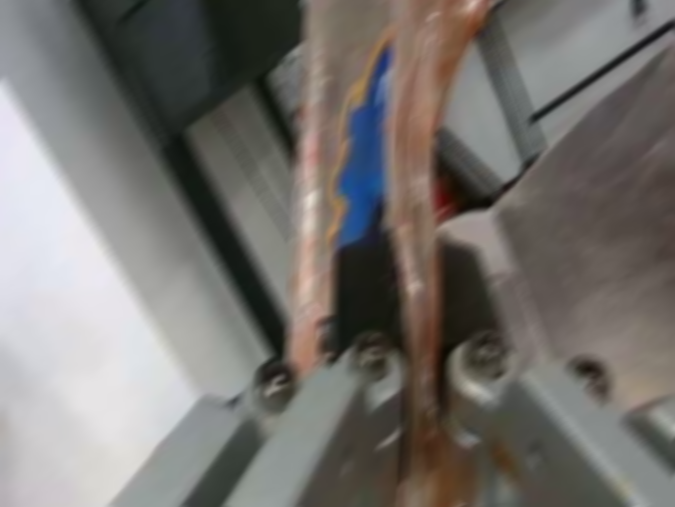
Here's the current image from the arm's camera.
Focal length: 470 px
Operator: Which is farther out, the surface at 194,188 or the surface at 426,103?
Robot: the surface at 194,188
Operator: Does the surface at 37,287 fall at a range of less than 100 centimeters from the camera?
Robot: yes
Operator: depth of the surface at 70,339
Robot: 81.8 centimeters
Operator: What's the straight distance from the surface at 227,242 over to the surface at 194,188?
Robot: 9.2 centimeters
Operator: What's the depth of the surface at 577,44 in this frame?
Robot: 263.4 centimeters
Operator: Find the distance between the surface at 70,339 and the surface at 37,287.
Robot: 8.4 centimeters
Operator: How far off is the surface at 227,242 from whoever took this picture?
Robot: 85.5 centimeters
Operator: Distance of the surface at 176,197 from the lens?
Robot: 92.4 centimeters
